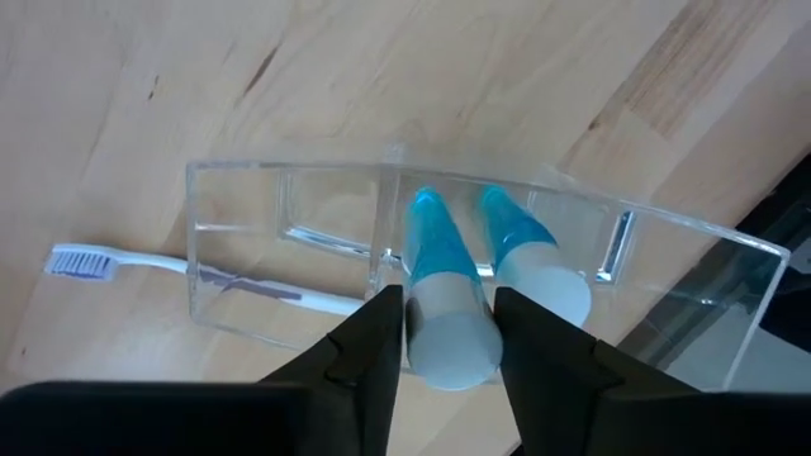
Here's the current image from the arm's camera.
For the next grasp on the toothbrush at column 83, row 261, shift left or shift right? Return JSON. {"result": "left"}
What's the approach distance from the fingertips to the toothbrush at column 83, row 261, in inches? Return JSON. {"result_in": 3.3}
